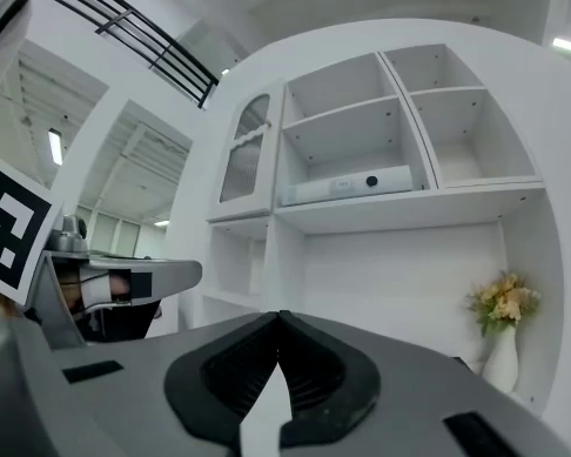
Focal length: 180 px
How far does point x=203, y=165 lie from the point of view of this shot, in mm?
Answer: roughly 1308 mm
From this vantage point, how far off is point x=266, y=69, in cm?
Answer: roughly 134.2 cm
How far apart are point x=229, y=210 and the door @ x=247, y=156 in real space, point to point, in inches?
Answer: roughly 8.4 in
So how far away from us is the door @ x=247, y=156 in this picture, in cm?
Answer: roughly 60.8 cm
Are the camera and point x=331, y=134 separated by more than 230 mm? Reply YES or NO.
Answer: YES
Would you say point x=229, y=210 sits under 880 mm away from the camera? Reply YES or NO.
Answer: YES
